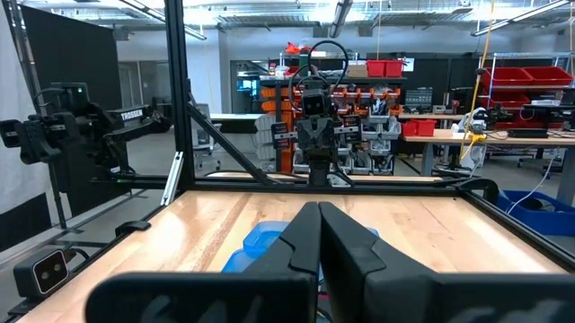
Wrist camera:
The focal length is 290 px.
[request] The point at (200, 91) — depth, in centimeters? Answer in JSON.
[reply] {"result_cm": 478.4}
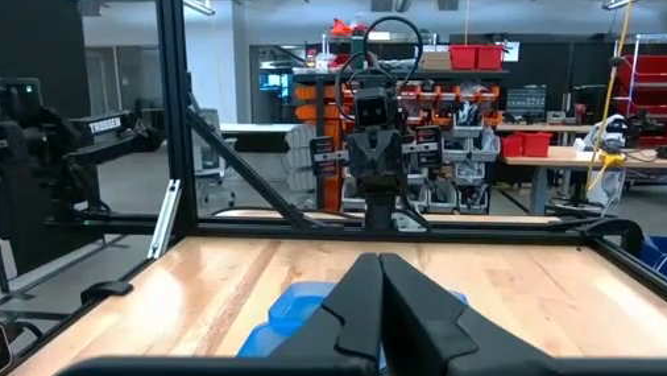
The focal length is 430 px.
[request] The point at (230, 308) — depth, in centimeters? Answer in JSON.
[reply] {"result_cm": 52.3}
